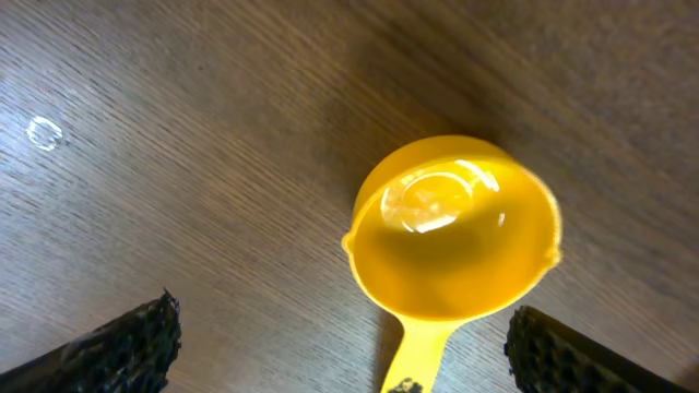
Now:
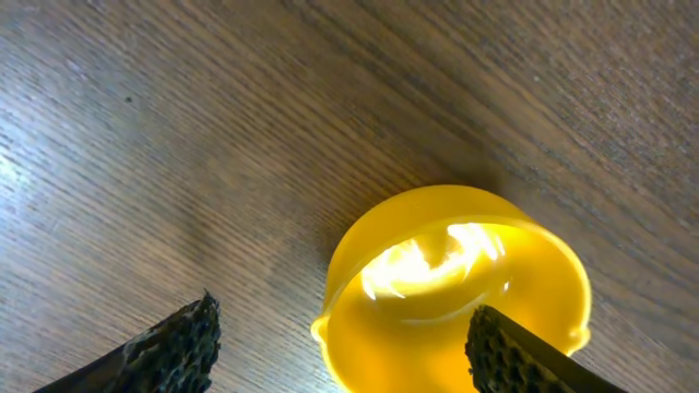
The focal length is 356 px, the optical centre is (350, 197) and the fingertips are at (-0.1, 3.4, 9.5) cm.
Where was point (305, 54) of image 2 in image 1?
[338, 29]
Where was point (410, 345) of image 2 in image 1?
[419, 269]
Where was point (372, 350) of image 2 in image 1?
[390, 270]
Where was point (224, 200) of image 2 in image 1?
[273, 149]
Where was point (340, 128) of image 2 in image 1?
[365, 90]
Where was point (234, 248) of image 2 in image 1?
[280, 188]
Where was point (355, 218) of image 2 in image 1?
[375, 164]
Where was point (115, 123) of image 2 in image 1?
[190, 87]
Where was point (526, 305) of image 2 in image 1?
[516, 235]
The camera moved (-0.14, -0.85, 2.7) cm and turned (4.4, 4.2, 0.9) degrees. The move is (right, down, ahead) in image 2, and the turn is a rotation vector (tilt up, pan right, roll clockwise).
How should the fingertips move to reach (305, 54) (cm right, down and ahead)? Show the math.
Same point in image 1: (338, 29)
Lens distortion: small
With the camera's turn undone = (338, 29) rotated by (-4.4, -4.2, -0.9) degrees = (310, 61)
Disparity in y = 61 - 54 = 7 px, too small to triangulate
Depth ~ 10.0 cm
Right of the camera = (x - centre x) * depth / focal length = (305 - 350) * 10.0 / 356 = -1.3 cm
Down from the camera = (y - centre y) * depth / focal length = (54 - 197) * 10.0 / 356 = -4.0 cm
From the fingertips = (right, down, depth) - fingertips = (-1.3, -4.0, 10.0) - (-0.1, 3.4, 9.5) = (-1.2, -7.4, 0.5) cm
Would closing now pinch that exact spot? no
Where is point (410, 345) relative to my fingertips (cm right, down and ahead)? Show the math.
Same point in image 1: (419, 269)
Lens distortion: small
With the camera's turn undone = (419, 269) rotated by (-4.4, -4.2, -0.9) degrees = (395, 296)
Disparity in y = 296 - 345 = -49 px
Pixels from centre = 296 - 197 = 99 px
Depth = (focal length * move down - pixels from centre * move ahead) / disparity = (356 * (-0.85) - 99 * 2.7) / (-49) = (-302.6 - 267.3) / (-49) = -569.9 / (-49) = 11.6 cm
Right of the camera = (x - centre x) * depth / focal length = (410 - 350) * 11.6 / 356 = 2.0 cm
Down from the camera = (y - centre y) * depth / focal length = (345 - 197) * 11.6 / 356 = 4.8 cm
From the fingertips = (right, down, depth) - fingertips = (2.0, 4.8, 11.6) - (-0.1, 3.4, 9.5) = (2.1, 1.4, 2.1) cm
Would closing now pinch that exact spot? no
